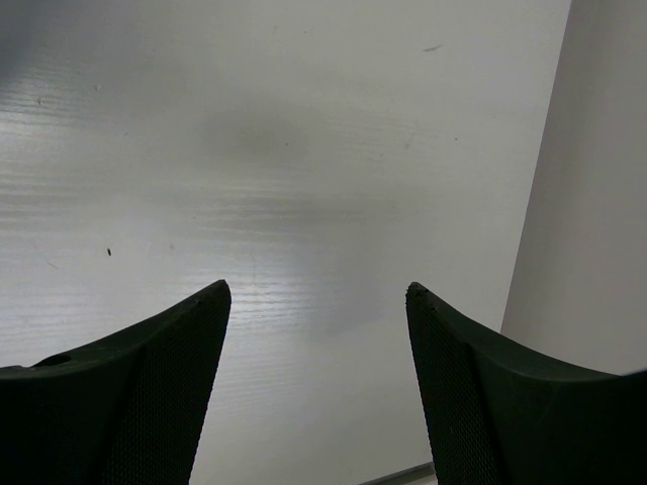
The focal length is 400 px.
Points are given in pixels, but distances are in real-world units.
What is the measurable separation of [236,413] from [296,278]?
0.093 m

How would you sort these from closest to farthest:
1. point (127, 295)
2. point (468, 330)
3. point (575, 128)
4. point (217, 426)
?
point (468, 330)
point (127, 295)
point (217, 426)
point (575, 128)

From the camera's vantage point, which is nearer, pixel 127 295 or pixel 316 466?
pixel 127 295

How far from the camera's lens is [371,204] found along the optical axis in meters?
0.246

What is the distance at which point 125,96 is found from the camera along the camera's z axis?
177 millimetres

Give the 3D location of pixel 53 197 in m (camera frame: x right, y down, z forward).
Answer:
(-0.125, -0.019, 0.175)

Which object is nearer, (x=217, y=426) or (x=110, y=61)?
(x=110, y=61)

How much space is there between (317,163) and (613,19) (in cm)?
24.4

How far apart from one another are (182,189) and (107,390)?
143 millimetres

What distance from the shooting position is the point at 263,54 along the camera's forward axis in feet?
0.646

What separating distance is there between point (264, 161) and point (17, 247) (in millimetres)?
119

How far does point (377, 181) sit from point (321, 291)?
7.6cm

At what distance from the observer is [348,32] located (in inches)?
8.34

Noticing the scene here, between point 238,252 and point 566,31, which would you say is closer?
point 238,252

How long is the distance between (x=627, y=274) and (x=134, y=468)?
12.31 inches

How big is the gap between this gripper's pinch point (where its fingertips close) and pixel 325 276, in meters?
0.096

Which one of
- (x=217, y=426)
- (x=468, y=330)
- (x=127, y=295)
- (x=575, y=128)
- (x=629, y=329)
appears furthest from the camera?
(x=575, y=128)

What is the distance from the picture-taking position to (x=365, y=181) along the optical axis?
0.786ft

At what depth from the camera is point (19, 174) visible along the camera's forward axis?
0.168 m

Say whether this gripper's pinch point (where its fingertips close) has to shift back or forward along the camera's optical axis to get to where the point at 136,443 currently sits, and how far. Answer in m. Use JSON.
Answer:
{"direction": "back", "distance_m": 0.069}

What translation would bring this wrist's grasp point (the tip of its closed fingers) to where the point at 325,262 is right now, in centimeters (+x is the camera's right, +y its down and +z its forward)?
(0.1, -0.5, 9.3)

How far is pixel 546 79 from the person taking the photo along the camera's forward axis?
27.9 cm

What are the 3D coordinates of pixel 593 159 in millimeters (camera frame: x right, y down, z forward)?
(196, -60, 294)

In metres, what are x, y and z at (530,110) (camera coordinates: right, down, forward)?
(0.141, -0.092, 0.280)

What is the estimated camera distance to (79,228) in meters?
0.183

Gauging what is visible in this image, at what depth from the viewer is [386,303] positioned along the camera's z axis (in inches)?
10.68

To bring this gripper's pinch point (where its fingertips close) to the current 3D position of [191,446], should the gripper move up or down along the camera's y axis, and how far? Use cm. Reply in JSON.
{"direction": "down", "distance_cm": 3.9}
